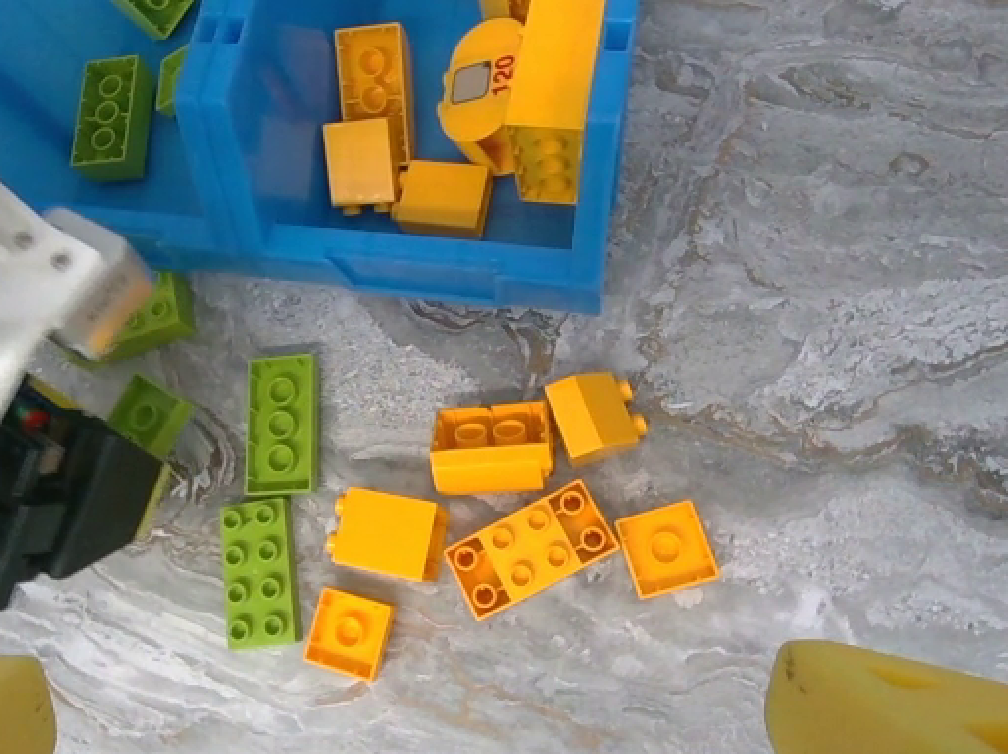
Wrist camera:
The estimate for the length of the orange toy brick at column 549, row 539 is 6.3 centimeters.
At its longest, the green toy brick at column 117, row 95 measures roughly 6.9 centimeters.
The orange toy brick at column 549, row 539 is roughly 3.1 centimeters across.
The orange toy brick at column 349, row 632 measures 3.2 centimeters across.
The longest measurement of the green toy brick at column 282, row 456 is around 6.3 centimeters.
